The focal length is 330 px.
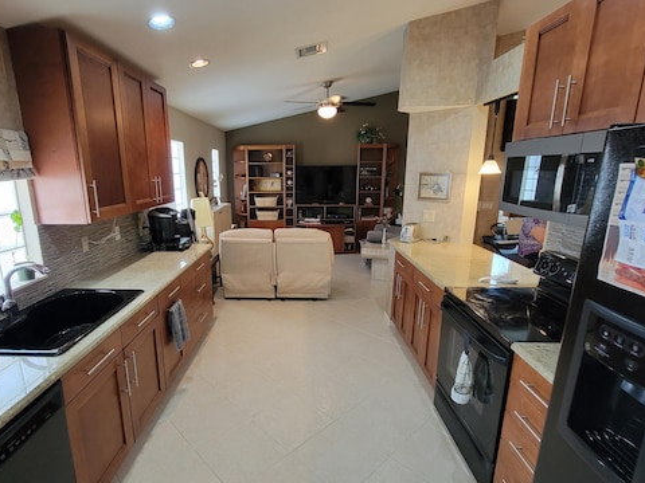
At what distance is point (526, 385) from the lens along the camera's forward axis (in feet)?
4.87

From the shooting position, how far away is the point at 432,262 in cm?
274

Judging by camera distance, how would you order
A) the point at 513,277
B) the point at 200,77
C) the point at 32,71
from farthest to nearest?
the point at 200,77 → the point at 513,277 → the point at 32,71

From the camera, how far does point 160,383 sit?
2.16 m

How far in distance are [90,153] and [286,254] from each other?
97.5 inches

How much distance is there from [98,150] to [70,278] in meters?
0.87

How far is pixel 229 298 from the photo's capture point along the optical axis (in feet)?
13.7

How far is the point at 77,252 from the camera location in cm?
210

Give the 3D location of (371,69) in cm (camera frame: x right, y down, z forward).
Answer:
(61, -230, 459)

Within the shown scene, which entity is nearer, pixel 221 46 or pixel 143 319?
pixel 143 319

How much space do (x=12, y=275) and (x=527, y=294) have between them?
2787 millimetres

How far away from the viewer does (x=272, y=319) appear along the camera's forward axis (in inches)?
144

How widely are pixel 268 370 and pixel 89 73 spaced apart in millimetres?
2412

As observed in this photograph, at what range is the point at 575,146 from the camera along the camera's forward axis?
1.51 m

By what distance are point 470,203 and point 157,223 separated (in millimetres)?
2951

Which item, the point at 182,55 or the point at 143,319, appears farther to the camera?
the point at 182,55

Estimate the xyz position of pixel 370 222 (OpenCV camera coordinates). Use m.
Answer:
(0.93, -0.40, 7.16)

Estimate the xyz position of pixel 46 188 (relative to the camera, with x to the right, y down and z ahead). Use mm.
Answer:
(-1547, -295, 1693)

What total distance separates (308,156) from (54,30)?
19.9ft

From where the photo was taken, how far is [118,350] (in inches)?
62.8

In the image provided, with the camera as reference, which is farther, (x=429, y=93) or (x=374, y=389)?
(x=429, y=93)

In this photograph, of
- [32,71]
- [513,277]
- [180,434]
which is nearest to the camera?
[32,71]

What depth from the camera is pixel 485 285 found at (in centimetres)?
225
